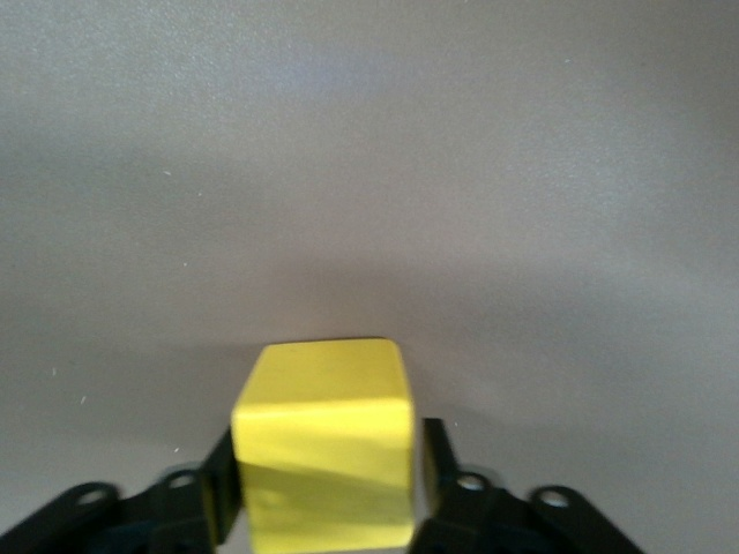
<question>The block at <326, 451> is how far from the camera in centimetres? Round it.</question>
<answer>~12 cm</answer>
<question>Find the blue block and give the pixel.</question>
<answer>I don't see the blue block anywhere in the frame.</answer>
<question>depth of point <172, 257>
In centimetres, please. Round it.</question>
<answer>~16 cm</answer>
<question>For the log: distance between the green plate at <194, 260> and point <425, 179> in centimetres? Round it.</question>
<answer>I don't see the green plate anywhere in the frame.</answer>
